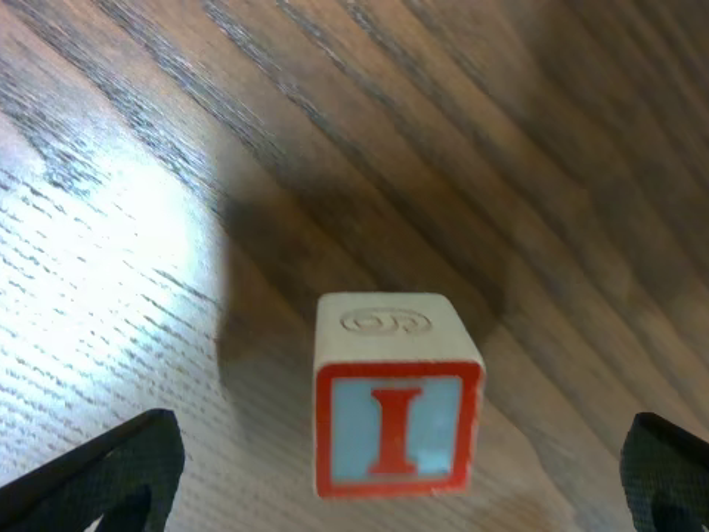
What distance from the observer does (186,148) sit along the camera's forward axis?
0.098 meters

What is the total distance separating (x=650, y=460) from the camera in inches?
3.21

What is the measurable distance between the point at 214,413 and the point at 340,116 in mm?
75

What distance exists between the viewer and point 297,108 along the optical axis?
0.315 feet

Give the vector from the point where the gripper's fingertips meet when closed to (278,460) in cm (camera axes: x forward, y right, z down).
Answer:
(2.9, -2.7, 1.6)

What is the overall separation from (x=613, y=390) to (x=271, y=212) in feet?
0.325

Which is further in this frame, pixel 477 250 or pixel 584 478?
pixel 584 478

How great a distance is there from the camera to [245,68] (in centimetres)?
9.3

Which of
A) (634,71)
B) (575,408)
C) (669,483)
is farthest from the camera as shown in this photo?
(575,408)

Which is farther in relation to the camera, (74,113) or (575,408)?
(575,408)

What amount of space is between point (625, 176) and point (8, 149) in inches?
4.99

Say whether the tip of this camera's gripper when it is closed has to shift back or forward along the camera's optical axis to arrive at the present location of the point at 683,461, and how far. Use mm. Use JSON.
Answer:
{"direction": "back", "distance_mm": 23}

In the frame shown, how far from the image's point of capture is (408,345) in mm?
85

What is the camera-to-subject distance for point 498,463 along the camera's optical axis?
12.8 cm

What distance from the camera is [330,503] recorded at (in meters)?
0.129

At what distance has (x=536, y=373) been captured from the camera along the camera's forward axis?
4.68 inches

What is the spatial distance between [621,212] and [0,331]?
0.139m

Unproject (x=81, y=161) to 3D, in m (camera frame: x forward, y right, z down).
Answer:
(0.098, -0.053, -0.020)

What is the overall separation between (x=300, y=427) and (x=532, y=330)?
0.204ft

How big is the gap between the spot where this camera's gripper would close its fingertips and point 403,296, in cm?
3.0

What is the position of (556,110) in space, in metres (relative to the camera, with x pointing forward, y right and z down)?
(0.098, 0.043, -0.033)

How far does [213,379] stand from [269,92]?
0.214ft

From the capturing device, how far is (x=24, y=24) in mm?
90

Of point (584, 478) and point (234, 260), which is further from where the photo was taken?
point (584, 478)

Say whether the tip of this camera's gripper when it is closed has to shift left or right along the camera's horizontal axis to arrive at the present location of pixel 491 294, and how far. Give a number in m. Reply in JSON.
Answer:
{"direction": "right", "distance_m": 0.025}

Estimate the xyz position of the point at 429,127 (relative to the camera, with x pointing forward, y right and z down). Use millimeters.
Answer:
(98, 16, -28)

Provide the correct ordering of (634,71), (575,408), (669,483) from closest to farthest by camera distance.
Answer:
1. (669,483)
2. (634,71)
3. (575,408)
